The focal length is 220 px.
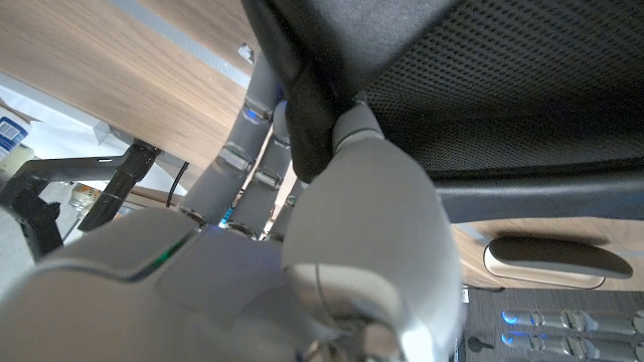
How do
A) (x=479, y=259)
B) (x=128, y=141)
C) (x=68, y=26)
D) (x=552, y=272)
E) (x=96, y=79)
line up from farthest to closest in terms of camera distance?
(x=479, y=259) > (x=128, y=141) > (x=552, y=272) > (x=96, y=79) > (x=68, y=26)

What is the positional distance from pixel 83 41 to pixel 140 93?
66mm

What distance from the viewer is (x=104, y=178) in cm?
45.8

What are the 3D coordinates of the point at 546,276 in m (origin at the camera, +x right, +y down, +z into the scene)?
(0.382, 0.138, 0.372)

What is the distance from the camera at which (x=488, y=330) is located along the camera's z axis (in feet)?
5.200

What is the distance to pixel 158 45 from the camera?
23.7 centimetres

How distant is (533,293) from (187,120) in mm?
2112

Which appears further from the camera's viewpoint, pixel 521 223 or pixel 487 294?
pixel 487 294

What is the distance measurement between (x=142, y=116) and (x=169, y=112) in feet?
0.205

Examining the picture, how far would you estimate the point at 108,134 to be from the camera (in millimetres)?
440

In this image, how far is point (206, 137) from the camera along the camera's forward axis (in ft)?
1.172

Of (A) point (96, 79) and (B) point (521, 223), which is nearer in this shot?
(A) point (96, 79)

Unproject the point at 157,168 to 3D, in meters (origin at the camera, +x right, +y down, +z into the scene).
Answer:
(-0.427, -0.044, 0.594)

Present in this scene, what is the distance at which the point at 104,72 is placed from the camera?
0.289m

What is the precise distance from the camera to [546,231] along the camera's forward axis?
0.358m

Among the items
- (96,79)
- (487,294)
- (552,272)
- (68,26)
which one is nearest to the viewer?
(68,26)

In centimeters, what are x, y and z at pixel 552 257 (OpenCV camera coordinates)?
(36.5, 10.3, 34.5)

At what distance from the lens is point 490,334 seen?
1.568 meters

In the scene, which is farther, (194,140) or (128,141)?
(128,141)

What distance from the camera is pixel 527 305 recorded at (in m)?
1.471

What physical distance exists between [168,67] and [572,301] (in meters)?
2.145

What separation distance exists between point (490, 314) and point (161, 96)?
218.6 cm

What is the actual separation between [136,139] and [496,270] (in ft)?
2.389
